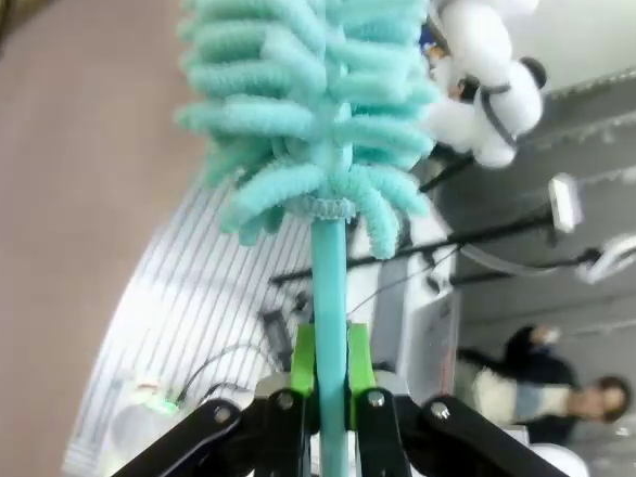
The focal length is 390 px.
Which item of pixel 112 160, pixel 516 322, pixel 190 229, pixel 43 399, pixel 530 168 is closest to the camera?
pixel 43 399

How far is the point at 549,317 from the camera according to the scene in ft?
7.68

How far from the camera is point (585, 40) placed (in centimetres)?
262.1

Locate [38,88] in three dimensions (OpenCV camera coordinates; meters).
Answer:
(-0.451, -0.244, 0.490)

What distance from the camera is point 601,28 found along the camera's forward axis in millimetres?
2437

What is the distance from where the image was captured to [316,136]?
97mm

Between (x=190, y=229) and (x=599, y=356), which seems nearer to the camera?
(x=190, y=229)

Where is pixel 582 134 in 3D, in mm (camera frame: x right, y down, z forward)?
(2246, -900, 2757)

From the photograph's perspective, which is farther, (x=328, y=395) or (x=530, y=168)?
(x=530, y=168)

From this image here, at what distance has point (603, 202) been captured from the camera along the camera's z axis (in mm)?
2409

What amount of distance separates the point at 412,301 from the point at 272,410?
119.7cm

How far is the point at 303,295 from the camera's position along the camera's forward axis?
101.9 cm

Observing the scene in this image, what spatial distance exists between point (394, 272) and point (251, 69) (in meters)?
1.15

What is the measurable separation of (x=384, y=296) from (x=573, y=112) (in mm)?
3037

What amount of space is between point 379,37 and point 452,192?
344.9cm

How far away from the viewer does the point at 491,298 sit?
2.69 metres

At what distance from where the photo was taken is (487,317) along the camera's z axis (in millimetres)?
2634
